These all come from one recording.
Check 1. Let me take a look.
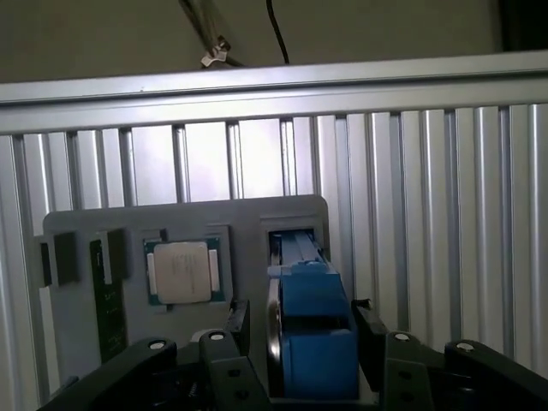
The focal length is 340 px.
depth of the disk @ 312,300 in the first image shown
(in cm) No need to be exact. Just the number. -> 9
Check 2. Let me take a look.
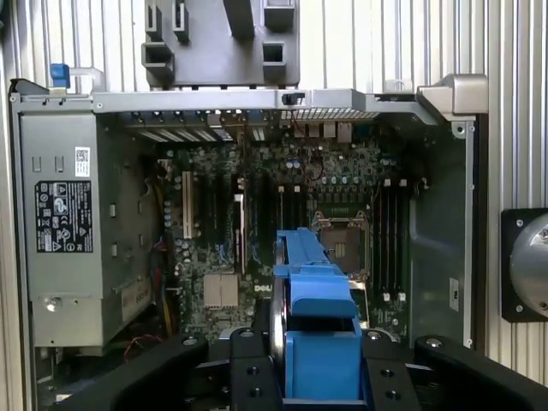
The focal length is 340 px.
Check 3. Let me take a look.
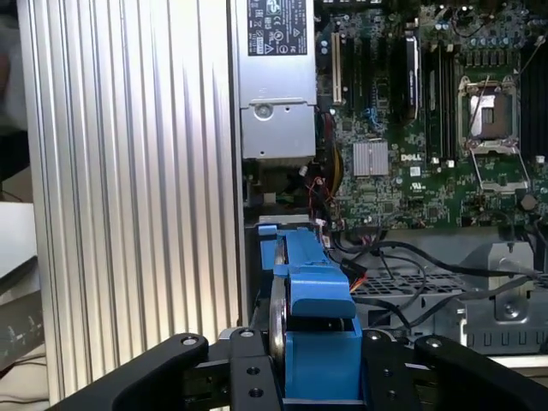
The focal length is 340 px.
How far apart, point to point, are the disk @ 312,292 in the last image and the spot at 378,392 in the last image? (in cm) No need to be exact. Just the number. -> 3
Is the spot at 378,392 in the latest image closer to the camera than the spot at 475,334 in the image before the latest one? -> yep
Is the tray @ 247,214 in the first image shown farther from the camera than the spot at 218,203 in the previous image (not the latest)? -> nope
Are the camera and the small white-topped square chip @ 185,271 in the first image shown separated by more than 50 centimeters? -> nope
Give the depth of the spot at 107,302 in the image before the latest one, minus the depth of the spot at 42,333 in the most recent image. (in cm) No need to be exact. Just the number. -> -17
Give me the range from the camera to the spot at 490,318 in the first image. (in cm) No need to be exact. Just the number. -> 25
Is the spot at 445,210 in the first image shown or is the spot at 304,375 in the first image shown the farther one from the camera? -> spot at 445,210 in the first image shown
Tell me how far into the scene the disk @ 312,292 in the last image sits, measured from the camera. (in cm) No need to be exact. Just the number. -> 10
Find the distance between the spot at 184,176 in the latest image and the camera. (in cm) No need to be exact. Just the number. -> 46
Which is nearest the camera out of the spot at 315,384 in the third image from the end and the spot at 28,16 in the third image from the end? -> spot at 315,384 in the third image from the end
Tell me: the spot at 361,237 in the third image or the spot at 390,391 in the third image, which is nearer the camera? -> spot at 390,391 in the third image
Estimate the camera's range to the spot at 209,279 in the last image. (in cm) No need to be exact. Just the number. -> 46
